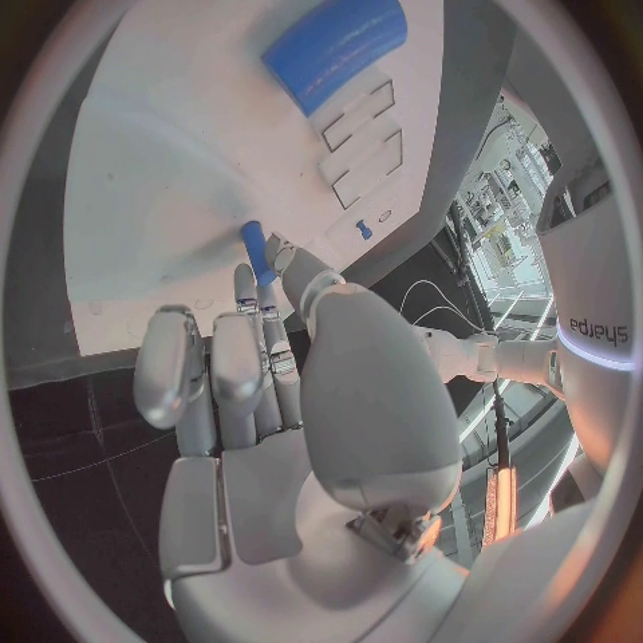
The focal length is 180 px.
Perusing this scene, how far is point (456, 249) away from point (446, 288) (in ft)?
0.52

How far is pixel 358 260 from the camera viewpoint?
35.5 centimetres

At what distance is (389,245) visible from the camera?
39.0 cm

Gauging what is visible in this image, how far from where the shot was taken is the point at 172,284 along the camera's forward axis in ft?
0.41

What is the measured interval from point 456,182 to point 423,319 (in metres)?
0.46

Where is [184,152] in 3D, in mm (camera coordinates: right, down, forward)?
(-69, -71, 64)

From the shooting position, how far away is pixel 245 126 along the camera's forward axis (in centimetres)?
7.4

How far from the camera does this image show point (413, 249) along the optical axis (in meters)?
0.56

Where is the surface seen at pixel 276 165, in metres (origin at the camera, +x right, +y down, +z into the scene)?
(-0.027, -0.086, 0.106)

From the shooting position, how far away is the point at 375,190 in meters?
0.18

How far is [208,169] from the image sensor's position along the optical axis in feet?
0.26

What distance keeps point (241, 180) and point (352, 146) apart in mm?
80

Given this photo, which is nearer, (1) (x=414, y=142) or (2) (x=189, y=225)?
(2) (x=189, y=225)

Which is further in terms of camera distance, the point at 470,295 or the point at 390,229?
the point at 470,295

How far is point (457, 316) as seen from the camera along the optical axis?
613 millimetres

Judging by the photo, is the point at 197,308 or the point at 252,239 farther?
the point at 197,308

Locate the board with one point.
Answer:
[160, 176]

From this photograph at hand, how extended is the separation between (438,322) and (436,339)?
13.45 inches
